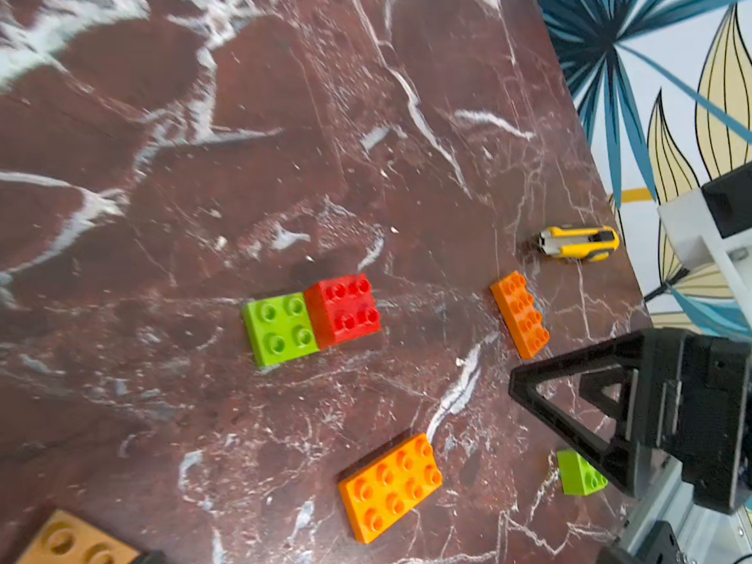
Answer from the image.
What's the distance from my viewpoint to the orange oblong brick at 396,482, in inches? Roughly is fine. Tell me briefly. The depth is 10 inches.
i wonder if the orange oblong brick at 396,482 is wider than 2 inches no
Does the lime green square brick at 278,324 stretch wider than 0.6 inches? yes
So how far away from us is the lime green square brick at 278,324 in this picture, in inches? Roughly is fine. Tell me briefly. Close to 9 inches.
